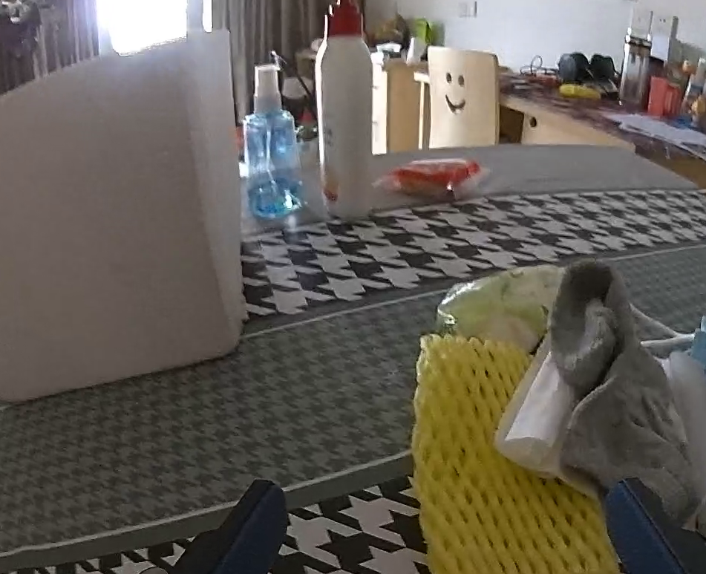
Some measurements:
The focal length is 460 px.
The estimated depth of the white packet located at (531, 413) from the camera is 143 mm.
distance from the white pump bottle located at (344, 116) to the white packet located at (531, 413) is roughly 258 mm
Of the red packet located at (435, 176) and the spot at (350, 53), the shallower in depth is the spot at (350, 53).
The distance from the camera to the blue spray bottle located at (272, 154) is 366 mm.
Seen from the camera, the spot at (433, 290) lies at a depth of 276 mm.
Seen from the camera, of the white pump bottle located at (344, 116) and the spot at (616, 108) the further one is the spot at (616, 108).
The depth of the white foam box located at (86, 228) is 181 mm.
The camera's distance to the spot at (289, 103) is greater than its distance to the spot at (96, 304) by 2772 mm.
